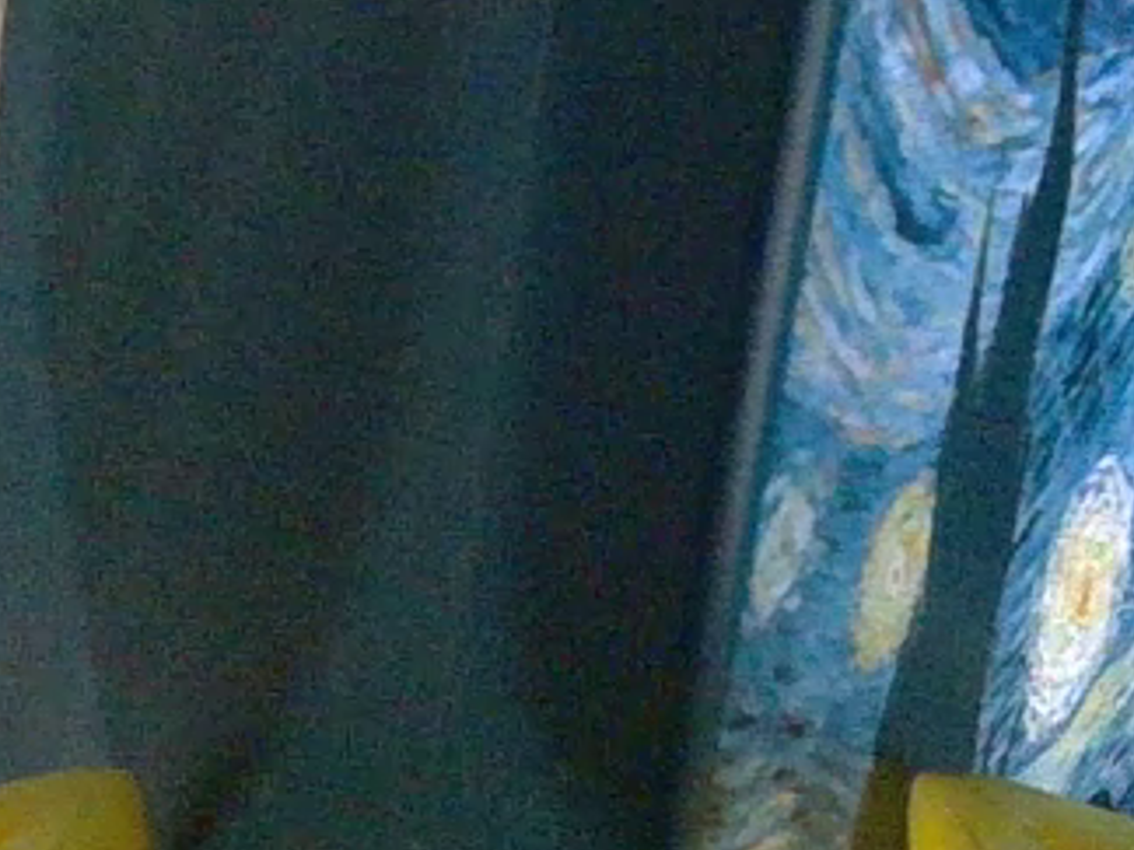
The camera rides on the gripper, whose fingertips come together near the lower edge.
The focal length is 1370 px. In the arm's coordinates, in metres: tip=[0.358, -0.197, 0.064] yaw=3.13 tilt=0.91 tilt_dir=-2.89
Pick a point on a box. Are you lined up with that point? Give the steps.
Box: pixel (428, 204)
Spot straight below the gripper: (515, 844)
Error right in the picture ~ -0.009 m
Error up in the picture ~ 0.046 m
Picture right, in the arm's axes = (cos(yaw), sin(yaw)) = (cos(3.13), sin(3.13)) = (-1.000, 0.012)
Picture up, in the arm's axes = (-sin(yaw), cos(yaw)) = (-0.012, -1.000)
Move = error right * picture right + error up * picture up = -0.009 * (-1.000, 0.012) + 0.046 * (-0.012, -1.000) = (0.008, -0.046) m
New position = tip + move = (0.358, -0.197) + (0.008, -0.046) = (0.366, -0.243) m
Length of the move = sqrt(0.008**2 + (-0.046)**2) = 0.047 m
Lined up (within 0.02 m)? 0.047 >= 0.02, so no
